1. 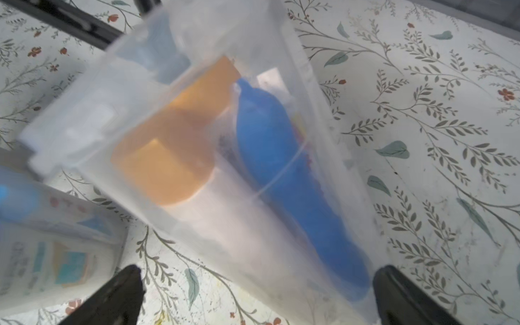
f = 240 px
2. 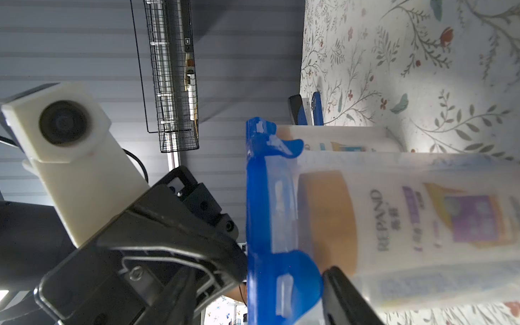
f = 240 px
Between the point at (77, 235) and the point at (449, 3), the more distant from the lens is the point at (449, 3).
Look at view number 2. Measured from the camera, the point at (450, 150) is 17.3 centimeters away.
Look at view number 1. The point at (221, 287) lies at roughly 20.8 centimeters from the camera.
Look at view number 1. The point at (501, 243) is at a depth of 20.9 centimeters.
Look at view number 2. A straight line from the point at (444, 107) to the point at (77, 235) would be 25.2 centimeters long.
